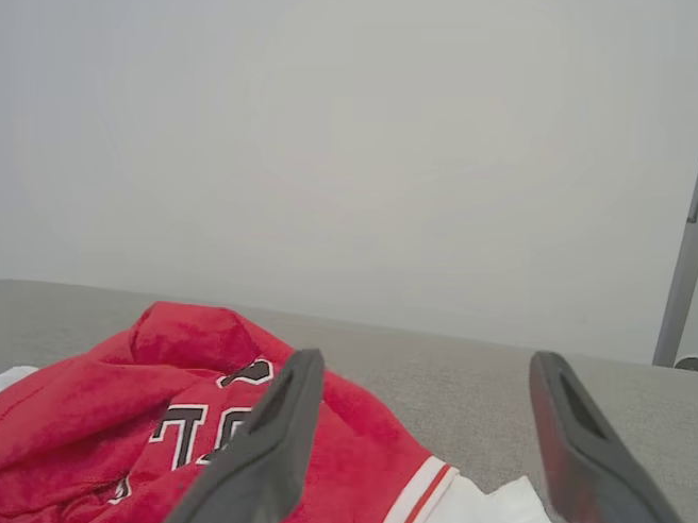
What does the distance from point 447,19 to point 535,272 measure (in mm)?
309

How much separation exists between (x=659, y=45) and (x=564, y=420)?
1.825 ft

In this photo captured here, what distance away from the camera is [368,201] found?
66.7cm

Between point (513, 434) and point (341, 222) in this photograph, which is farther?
point (341, 222)

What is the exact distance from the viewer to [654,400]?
36.9 centimetres

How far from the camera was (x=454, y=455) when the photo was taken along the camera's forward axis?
0.317m

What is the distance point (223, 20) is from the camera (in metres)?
0.650

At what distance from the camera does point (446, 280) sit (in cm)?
66.6

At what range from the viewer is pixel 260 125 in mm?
682

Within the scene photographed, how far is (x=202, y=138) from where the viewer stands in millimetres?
716

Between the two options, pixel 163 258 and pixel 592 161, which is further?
pixel 163 258

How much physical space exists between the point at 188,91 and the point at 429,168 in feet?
1.063

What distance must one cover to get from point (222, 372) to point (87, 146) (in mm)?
548

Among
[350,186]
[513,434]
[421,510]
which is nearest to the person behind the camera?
[421,510]

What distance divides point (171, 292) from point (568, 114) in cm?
60.8

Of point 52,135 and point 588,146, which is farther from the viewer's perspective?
point 52,135

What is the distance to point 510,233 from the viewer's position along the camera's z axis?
0.617 metres

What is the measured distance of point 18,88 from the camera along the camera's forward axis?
0.791 meters

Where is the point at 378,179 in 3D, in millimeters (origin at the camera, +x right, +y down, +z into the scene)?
(37, -101, 652)

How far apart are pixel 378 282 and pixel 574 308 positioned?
0.835 feet

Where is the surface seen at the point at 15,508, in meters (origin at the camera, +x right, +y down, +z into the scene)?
(-0.161, 0.120, 0.267)

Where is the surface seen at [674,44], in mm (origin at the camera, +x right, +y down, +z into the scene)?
(327, -221, 491)

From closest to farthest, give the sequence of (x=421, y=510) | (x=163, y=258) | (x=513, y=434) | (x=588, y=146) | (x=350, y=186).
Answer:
(x=421, y=510)
(x=513, y=434)
(x=588, y=146)
(x=350, y=186)
(x=163, y=258)
